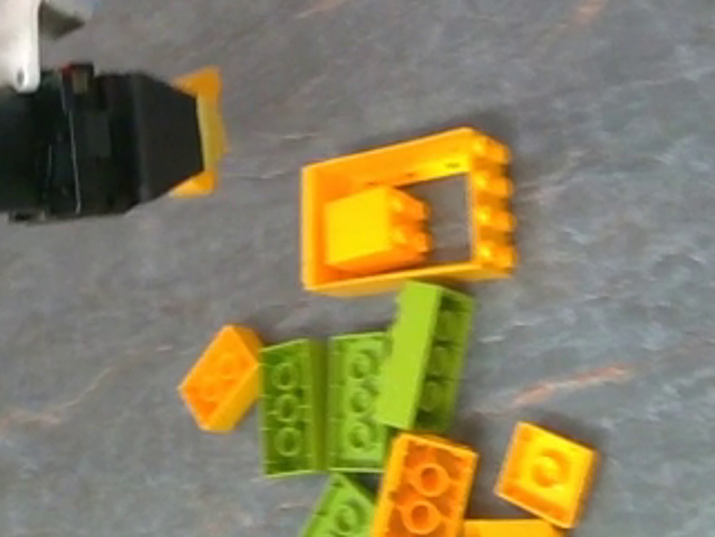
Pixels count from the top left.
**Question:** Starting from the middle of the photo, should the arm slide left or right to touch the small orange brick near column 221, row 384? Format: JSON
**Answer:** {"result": "left"}

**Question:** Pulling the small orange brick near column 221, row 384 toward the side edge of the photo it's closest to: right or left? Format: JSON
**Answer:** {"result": "left"}

